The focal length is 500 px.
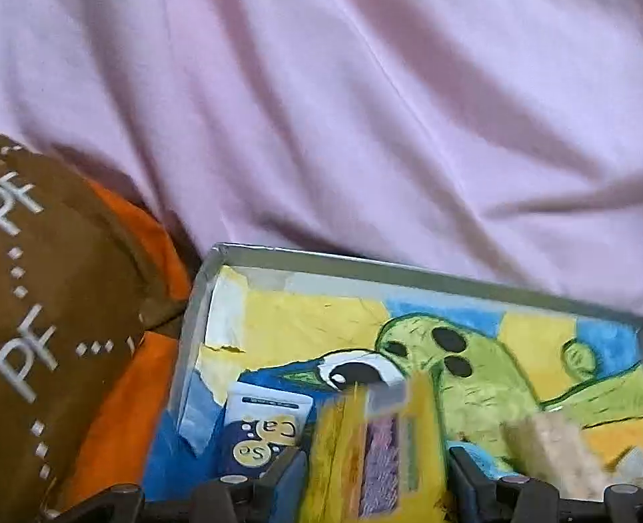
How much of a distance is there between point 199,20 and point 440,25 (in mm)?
154

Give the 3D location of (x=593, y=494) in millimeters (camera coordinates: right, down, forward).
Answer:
(132, 110, 197)

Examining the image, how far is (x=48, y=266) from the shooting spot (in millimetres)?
193

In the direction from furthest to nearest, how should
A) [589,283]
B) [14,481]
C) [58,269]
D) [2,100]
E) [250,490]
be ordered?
[589,283]
[2,100]
[58,269]
[14,481]
[250,490]

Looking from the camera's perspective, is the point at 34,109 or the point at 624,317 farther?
the point at 624,317

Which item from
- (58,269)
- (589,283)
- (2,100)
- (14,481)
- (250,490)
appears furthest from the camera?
(589,283)

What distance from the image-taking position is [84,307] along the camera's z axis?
8.10 inches

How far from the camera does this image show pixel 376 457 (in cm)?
13.3

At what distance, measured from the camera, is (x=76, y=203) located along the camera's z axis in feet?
0.754

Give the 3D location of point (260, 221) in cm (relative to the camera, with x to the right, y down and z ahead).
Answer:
(-4.0, -2.7, 32.5)

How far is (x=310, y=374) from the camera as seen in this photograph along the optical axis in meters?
0.277

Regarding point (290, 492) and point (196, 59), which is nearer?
point (290, 492)

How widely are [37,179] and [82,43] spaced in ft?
0.405

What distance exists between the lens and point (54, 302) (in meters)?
0.189

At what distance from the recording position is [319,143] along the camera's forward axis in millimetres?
309

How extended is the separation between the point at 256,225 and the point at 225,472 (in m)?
0.172

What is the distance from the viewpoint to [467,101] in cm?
31.7

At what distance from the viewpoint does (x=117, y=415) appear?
22.0 cm

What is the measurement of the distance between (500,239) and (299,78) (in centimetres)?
17.2

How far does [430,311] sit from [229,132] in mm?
180

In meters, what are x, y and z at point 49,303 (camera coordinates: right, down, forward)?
(-0.114, 0.013, 0.187)

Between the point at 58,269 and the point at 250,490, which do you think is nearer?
the point at 250,490

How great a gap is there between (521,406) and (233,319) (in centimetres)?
18.5
